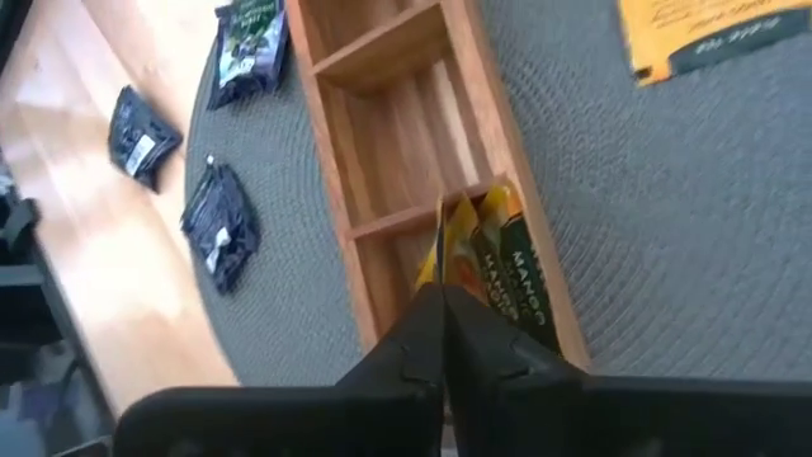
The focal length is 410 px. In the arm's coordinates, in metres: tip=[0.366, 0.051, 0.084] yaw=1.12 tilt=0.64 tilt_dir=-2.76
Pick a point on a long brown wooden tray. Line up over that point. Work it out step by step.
Long brown wooden tray: pixel (419, 140)
Going straight down, the gripper lands at: (479, 291)
Gap right in the image: about -0.046 m
Gap up in the image: about 0.070 m
Image right, in the arm's axes = (cos(yaw), sin(yaw)) = (cos(1.12), sin(1.12)) = (0.436, 0.900)
Image up, in the arm's axes = (-sin(yaw), cos(yaw)) = (-0.900, 0.436)
Move = gap right * image right + gap up * image up = -0.046 * (0.436, 0.900) + 0.070 * (-0.900, 0.436) = (-0.083, -0.011) m
New position = tip + move = (0.366, 0.051) + (-0.083, -0.011) = (0.283, 0.040) m
Distance to move = sqrt((-0.083)^2 + (-0.011)^2) = 0.084 m
Lined up already (within 0.02 m)? 0.084 >= 0.02, so no
